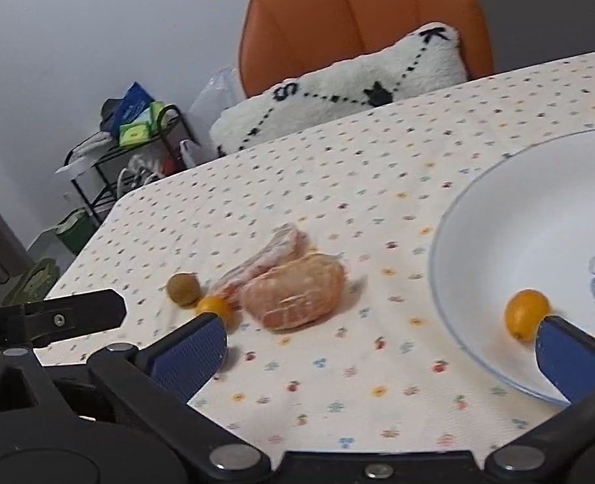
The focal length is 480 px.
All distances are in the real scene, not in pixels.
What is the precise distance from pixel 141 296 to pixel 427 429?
0.963 feet

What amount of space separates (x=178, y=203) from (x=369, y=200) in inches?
10.05

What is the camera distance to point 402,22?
2.783ft

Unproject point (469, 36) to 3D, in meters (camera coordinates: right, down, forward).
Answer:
(0.301, -0.368, 0.769)

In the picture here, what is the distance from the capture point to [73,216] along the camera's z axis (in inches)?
90.81

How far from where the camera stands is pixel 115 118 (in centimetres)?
199.6

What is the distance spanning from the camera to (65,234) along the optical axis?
2228 millimetres

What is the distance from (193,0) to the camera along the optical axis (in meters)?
1.781

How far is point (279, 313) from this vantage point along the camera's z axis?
304 mm

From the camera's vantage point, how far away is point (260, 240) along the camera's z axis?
0.409 m

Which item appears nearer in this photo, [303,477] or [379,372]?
[303,477]

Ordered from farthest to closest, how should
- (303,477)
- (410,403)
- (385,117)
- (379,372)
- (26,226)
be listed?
(26,226) > (385,117) > (379,372) > (410,403) > (303,477)

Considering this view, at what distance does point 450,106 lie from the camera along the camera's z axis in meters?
0.465

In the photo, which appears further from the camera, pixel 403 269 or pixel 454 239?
pixel 403 269

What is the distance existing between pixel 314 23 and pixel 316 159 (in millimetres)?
523

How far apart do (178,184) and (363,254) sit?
34.0 cm

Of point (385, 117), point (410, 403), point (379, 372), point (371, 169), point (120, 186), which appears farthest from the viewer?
point (120, 186)

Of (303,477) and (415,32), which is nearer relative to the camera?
(303,477)

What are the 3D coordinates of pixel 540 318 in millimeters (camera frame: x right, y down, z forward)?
(112, 38, 205)

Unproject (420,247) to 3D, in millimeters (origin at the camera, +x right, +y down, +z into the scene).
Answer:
(82, 4, 318)

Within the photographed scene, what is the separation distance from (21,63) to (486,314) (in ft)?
8.500

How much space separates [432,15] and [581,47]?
4.068 ft

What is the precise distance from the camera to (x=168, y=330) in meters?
0.364
